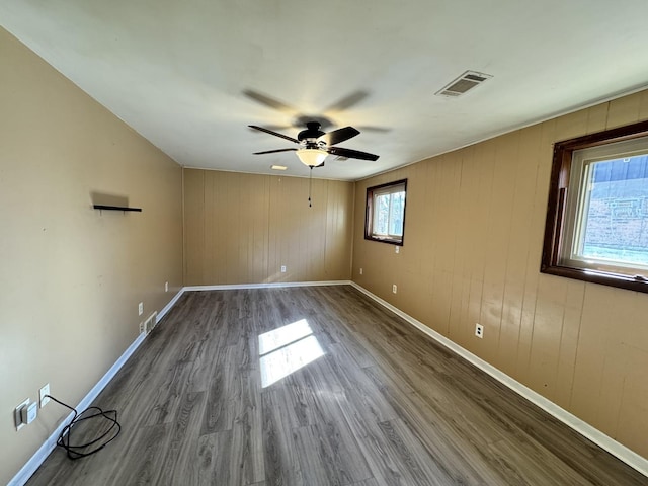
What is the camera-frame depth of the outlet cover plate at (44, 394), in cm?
145.6
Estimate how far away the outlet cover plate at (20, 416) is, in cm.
129.1
